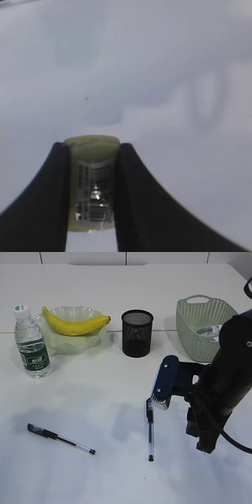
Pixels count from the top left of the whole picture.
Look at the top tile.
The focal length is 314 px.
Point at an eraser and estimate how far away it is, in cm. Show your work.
Pixel: (90, 190)
Opposite edges: (92, 135), (95, 231)
Size in the image = √((95 − 92)² + (231 − 135)²) = 96 px
Actual size ≈ 3.2 cm
Distance = focal length × actual size / size in the image = 314 × 3.2 / 96 = 10.5 cm
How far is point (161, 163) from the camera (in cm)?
19.2
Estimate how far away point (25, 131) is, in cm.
17.4
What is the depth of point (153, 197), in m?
0.08
